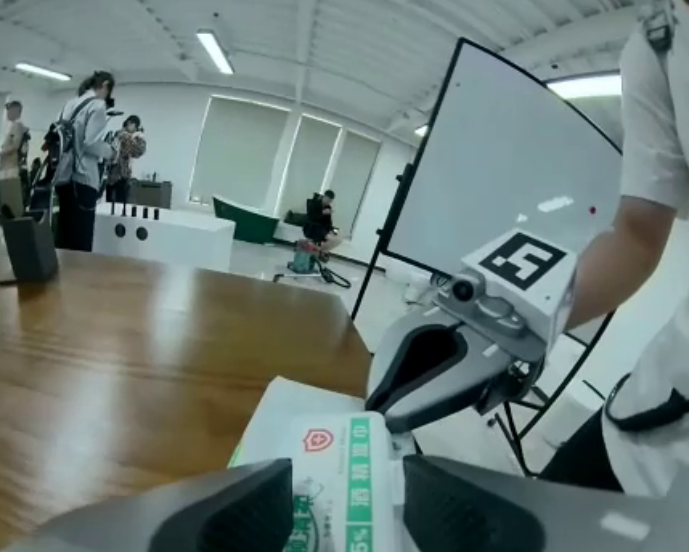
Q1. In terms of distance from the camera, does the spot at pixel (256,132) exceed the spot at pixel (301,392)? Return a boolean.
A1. true

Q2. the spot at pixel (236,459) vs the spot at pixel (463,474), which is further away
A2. spot at pixel (236,459)

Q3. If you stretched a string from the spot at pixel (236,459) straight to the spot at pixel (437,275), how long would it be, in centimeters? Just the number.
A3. 93.6

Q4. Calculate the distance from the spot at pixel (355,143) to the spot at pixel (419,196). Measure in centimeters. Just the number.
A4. 428.9

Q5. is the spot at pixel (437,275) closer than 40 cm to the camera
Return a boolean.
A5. false

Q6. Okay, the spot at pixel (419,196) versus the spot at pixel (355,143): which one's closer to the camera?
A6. spot at pixel (419,196)

